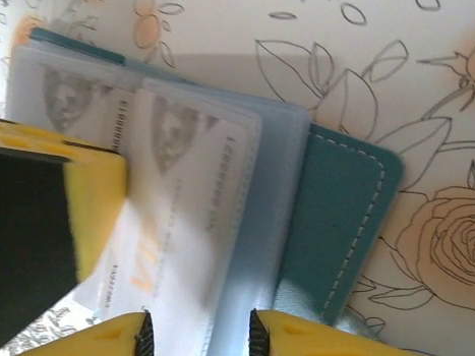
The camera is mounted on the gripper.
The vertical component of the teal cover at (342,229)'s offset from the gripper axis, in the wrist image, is 0.7 in up.
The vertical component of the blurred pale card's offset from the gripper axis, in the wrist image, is 0.3 in up.
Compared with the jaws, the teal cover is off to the right.
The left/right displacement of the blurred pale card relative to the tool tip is 0.3 in to the left.
